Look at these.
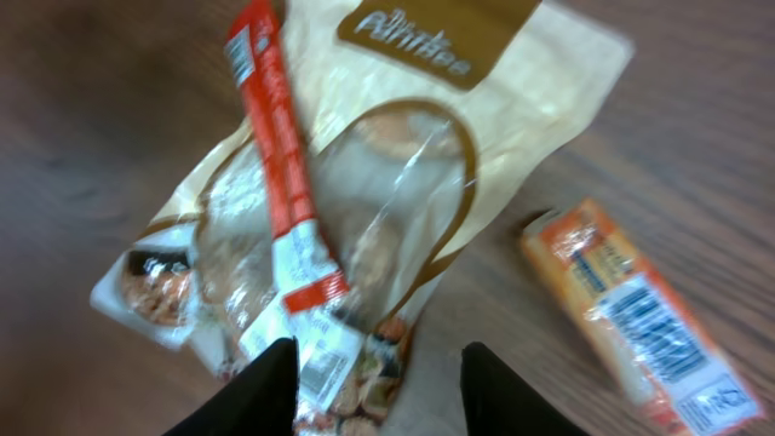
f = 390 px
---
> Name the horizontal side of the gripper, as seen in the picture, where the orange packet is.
right
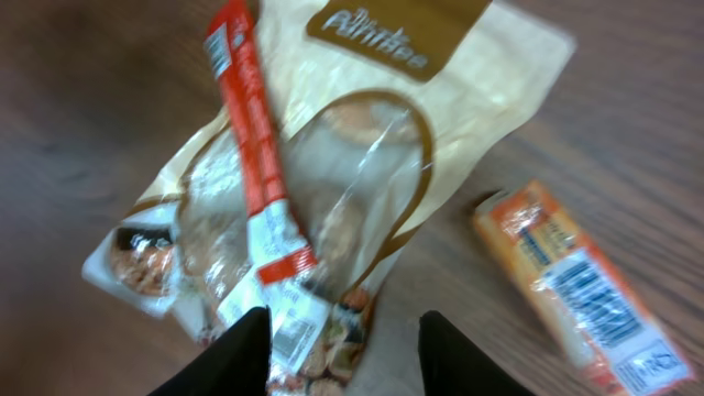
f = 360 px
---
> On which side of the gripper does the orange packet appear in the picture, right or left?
right
